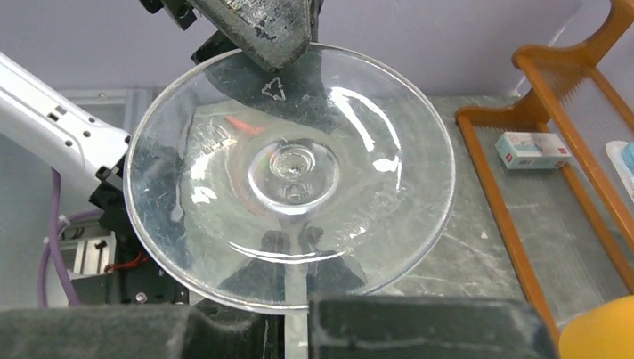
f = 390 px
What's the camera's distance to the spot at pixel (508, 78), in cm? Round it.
83
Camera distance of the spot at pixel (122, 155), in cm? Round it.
38
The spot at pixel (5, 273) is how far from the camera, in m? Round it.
0.44
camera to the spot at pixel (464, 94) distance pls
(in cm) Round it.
84
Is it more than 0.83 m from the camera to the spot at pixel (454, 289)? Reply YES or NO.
NO
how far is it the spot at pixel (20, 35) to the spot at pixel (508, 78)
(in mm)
882
